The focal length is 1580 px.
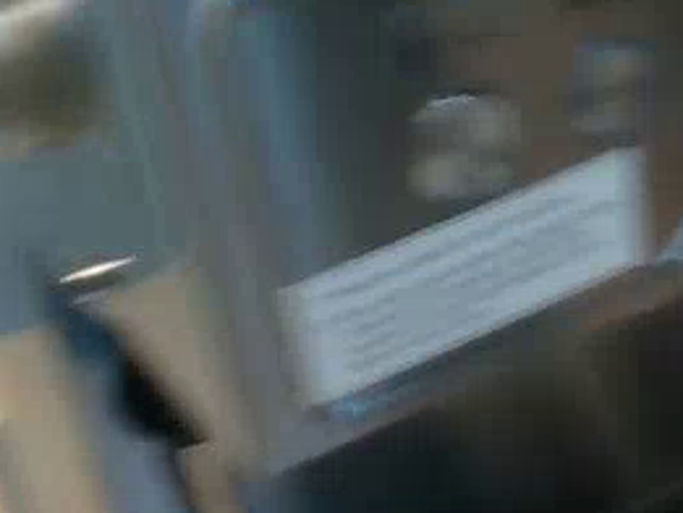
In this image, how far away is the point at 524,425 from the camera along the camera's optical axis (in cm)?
45.5

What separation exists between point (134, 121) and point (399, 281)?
0.050 meters

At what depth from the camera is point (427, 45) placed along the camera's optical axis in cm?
24.7

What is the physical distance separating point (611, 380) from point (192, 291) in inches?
9.03

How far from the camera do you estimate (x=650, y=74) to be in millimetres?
273

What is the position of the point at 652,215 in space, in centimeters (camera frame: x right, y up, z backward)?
(5.7, 0.7, -28.6)

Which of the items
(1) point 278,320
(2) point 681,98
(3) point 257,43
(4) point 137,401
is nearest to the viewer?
(3) point 257,43

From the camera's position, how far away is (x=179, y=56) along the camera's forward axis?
0.236 metres

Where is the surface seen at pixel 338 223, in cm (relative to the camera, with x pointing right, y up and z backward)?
(0.0, 0.5, -25.3)

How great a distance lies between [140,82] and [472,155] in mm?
55

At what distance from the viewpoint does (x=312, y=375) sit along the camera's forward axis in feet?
0.867

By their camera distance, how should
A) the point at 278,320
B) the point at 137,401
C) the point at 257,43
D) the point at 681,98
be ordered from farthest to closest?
the point at 137,401 → the point at 681,98 → the point at 278,320 → the point at 257,43

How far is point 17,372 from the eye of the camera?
1.445 ft

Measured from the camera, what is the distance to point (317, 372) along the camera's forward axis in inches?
10.40

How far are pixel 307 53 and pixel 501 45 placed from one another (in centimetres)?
3.5

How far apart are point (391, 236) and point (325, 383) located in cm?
2.8

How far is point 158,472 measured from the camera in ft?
1.284

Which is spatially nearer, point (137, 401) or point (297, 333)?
point (297, 333)

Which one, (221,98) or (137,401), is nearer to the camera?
(221,98)

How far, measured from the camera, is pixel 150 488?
1.294 feet

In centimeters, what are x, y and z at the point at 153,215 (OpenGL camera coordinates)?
(-3.1, 0.7, -26.6)

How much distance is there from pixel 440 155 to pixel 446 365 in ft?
0.132
